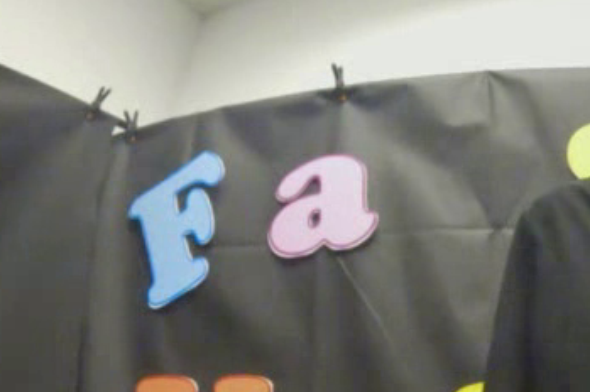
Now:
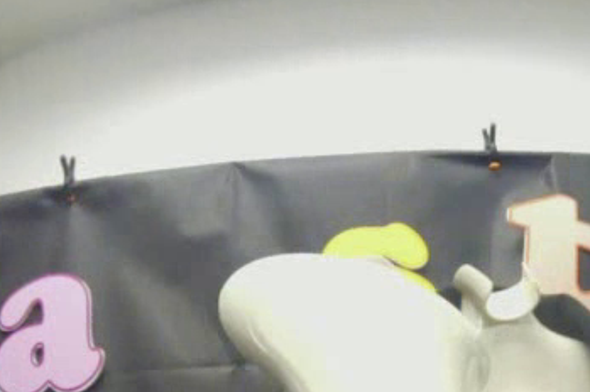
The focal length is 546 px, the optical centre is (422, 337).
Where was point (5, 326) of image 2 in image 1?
[283, 198]
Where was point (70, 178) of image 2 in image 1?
[340, 82]
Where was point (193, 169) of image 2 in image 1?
[451, 76]
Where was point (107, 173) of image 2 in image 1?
[372, 79]
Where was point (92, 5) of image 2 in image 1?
out of view
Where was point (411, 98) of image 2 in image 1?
out of view
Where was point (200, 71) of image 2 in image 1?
[435, 3]
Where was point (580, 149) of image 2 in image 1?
out of view
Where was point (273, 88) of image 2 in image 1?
[507, 17]
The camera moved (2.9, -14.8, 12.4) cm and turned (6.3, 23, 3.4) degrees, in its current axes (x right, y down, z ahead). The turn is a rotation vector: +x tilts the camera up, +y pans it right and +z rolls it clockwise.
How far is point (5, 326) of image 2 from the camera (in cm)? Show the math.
Same point in image 1: (283, 198)
Lens distortion: too large to triangulate
Depth by eye ≈ 67.7 cm
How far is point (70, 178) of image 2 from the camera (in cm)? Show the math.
Same point in image 1: (340, 82)
Lens distortion: too large to triangulate
Depth by eye ≈ 75.5 cm
